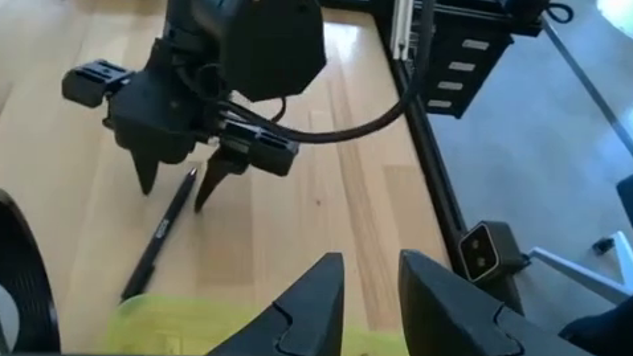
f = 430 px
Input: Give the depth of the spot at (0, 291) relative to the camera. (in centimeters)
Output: Approx. 20.1 cm
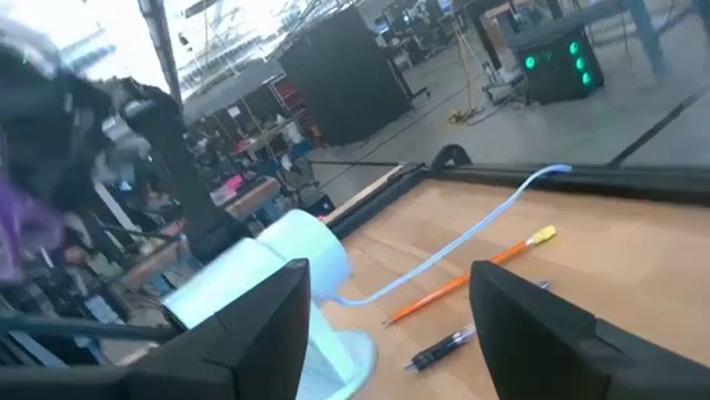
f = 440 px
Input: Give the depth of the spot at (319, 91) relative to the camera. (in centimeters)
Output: Approx. 438.9 cm
